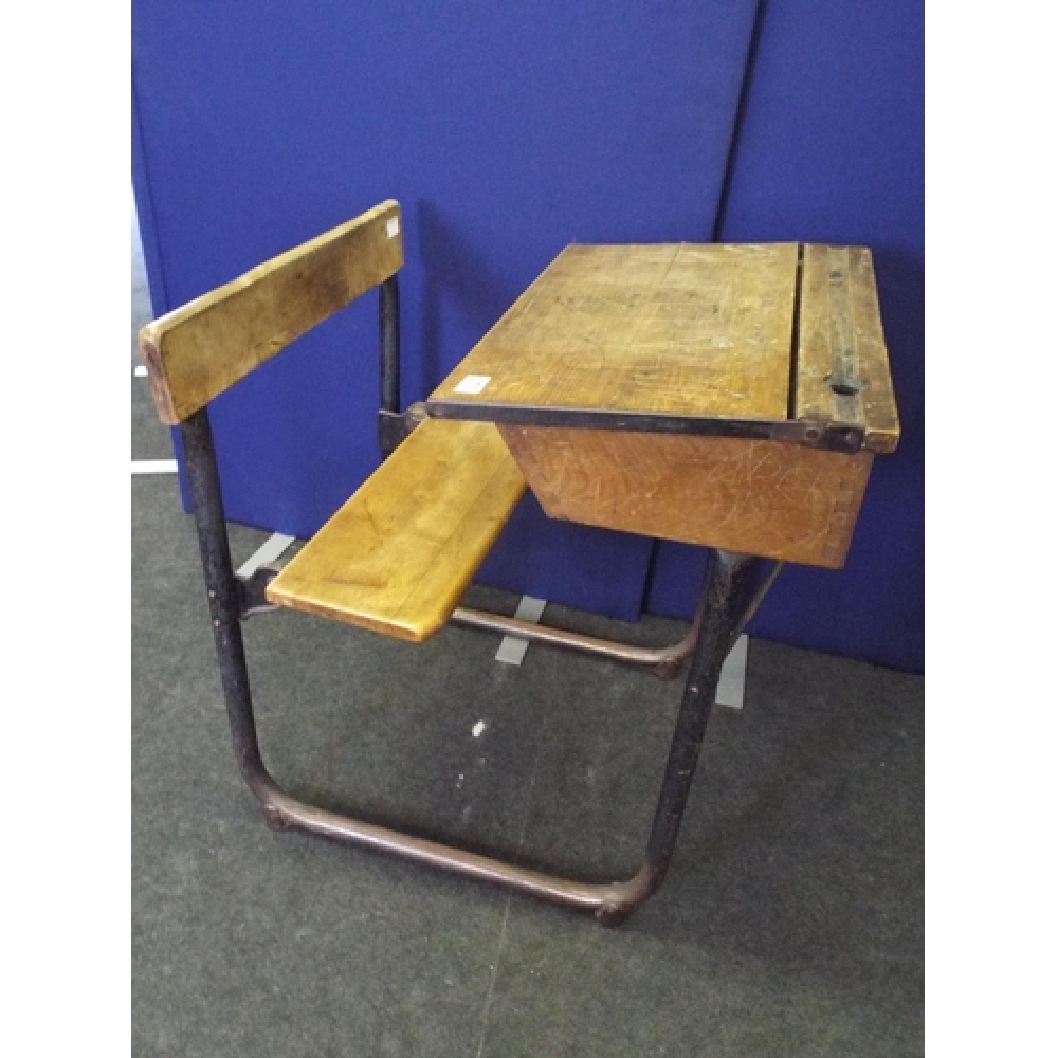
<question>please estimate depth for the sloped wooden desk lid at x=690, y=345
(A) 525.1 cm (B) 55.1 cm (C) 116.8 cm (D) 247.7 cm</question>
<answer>(C) 116.8 cm</answer>
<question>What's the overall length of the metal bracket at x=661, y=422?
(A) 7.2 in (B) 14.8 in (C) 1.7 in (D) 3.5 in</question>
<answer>(B) 14.8 in</answer>
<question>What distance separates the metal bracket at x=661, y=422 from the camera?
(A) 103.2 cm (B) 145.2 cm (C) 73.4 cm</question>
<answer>(A) 103.2 cm</answer>
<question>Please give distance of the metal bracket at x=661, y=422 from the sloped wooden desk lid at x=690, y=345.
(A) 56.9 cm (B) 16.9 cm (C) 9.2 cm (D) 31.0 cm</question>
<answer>(B) 16.9 cm</answer>
